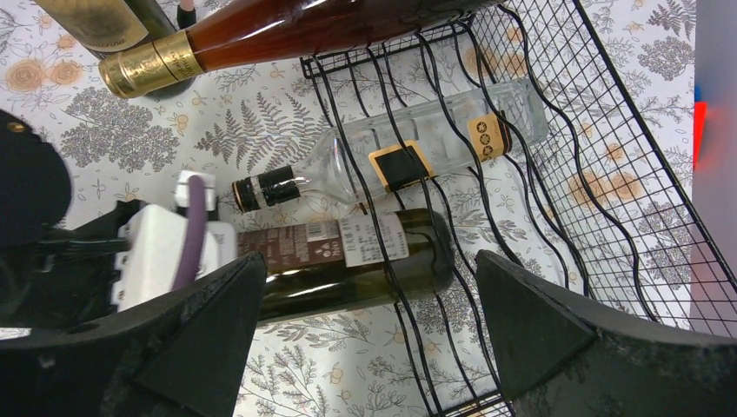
(1) If the aim is to nudge the dark bottle located at 114,25 so it ends up further from the wine bottle located at 259,30, should the gripper contact the dark bottle located at 114,25 on its left or right side from the camera's perspective?
[a] left [b] right
Solution: [b]
(2) Tap the wine bottle located at 259,30 on its left side, camera view. Does the wine bottle located at 259,30 end up closer or farther, relative to the dark bottle located at 114,25?
[a] farther [b] closer
Solution: [a]
(3) Say the floral cloth located at 242,125 is blown leftward. Does it drift toward the edge or the middle of the image?
[a] the middle [b] the edge
Solution: [b]
(4) Is it true that the part of the floral cloth located at 242,125 is anywhere but the left half of the image?
[a] no [b] yes
Solution: [a]
